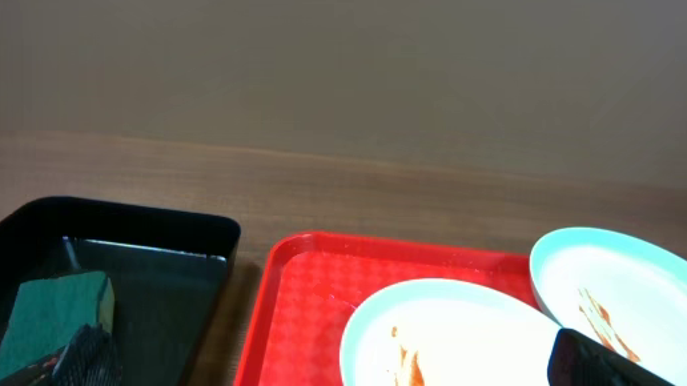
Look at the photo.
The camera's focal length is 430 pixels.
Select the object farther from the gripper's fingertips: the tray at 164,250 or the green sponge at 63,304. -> the tray
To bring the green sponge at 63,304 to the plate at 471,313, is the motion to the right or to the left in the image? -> right
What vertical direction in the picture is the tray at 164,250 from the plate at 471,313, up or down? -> up
